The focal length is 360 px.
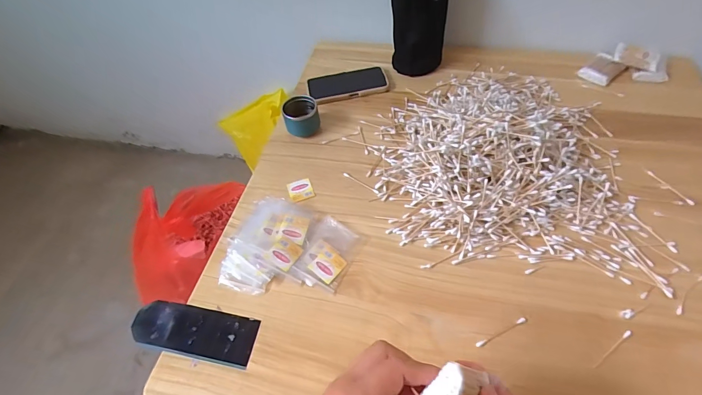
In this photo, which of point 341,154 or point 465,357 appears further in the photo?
point 341,154

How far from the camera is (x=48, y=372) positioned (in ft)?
3.401

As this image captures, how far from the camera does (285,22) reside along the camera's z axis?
168.2cm

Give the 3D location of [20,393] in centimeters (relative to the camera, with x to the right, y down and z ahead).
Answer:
(-93.2, 55.2, 100.7)

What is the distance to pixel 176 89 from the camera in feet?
4.760

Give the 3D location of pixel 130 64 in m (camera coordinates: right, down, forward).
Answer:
(-0.825, -0.496, 1.334)

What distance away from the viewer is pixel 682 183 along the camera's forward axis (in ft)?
1.796

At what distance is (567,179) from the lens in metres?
0.517

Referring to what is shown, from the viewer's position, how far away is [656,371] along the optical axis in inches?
15.97

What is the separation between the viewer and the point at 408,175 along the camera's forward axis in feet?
1.878

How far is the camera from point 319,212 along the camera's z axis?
1.816 feet

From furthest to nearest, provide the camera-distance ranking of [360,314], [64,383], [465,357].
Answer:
[64,383]
[360,314]
[465,357]

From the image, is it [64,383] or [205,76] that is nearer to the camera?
[64,383]

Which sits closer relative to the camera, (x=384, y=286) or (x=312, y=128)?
(x=384, y=286)

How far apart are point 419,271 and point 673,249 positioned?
0.345 m

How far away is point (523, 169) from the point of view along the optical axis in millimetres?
529

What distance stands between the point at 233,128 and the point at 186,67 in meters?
0.508

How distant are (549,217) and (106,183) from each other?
4.592 ft

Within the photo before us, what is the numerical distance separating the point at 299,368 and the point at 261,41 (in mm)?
1532

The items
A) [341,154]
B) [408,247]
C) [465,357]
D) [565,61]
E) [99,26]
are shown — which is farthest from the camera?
[99,26]

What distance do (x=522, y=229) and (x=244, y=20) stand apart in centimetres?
148.6

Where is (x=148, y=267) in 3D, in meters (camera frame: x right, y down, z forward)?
(-0.489, 0.168, 0.861)

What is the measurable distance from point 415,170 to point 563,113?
30.8 cm
